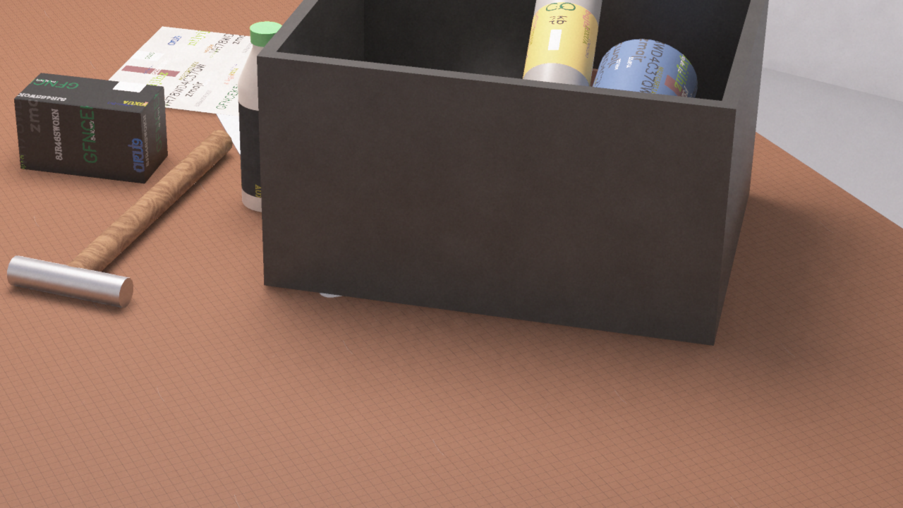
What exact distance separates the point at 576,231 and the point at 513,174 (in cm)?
7.2

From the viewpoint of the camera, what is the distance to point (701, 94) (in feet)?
6.189

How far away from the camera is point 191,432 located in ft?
5.097

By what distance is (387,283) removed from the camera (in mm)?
1726

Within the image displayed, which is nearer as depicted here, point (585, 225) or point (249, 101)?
point (585, 225)

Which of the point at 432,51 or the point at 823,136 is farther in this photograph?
the point at 823,136

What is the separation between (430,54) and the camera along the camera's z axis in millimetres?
1933

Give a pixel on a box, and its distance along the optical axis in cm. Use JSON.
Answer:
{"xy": [92, 128], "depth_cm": 191.6}

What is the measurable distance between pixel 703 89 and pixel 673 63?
0.161 meters

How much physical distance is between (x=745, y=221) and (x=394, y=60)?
0.377 meters

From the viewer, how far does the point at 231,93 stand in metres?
2.121

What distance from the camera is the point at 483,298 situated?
5.612ft

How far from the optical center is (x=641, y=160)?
1.614 meters

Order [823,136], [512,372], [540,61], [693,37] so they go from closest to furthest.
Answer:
[512,372], [540,61], [693,37], [823,136]

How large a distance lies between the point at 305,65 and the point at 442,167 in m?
0.143

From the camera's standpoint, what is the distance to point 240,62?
7.202ft

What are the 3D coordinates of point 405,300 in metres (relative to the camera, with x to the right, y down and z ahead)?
(-0.040, 0.040, 1.730)

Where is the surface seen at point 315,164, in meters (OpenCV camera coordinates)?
(-0.116, -0.076, 1.687)
